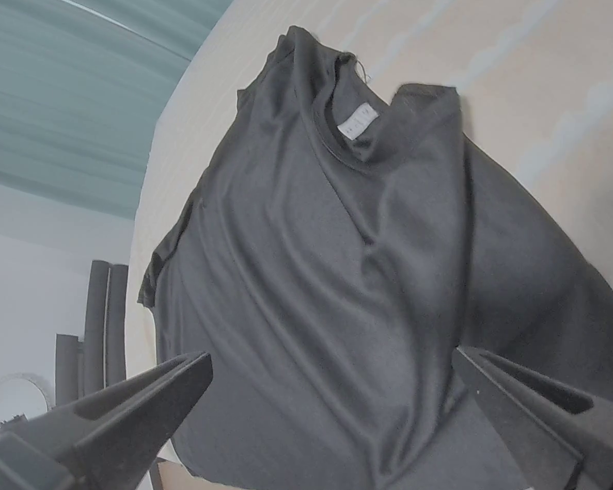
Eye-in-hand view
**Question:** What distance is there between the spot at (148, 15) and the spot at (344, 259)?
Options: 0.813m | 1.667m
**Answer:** 1.667m

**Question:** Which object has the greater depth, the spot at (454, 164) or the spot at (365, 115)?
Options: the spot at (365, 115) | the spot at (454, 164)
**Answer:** the spot at (365, 115)

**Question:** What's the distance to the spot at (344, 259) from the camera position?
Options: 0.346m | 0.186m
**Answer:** 0.186m

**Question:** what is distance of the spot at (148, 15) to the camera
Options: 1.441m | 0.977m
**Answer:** 0.977m

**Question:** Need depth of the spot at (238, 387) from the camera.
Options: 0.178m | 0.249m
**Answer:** 0.249m

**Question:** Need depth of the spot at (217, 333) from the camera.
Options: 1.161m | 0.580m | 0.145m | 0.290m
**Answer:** 0.290m

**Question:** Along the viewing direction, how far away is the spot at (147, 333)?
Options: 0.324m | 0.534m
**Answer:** 0.534m

